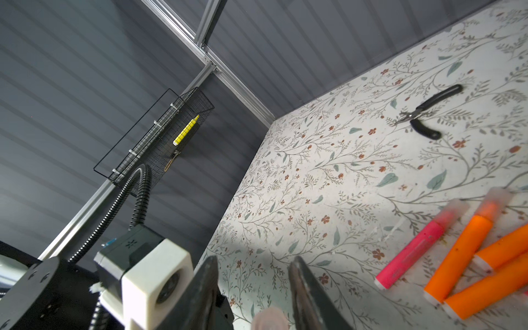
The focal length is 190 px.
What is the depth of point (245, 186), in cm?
71.5
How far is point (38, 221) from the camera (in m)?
0.501
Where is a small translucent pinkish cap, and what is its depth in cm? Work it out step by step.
Location: (455, 209)
Edge pixels: (439, 224), (463, 201)
Apparent size = sqrt((463 - 439)^2 + (224 - 201)^2) = 33 px
Actual size ≈ 3.6 cm
Depth = focal length * actual size / apparent size = 190 * 3.6 / 33 = 20.7 cm
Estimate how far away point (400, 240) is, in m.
0.244
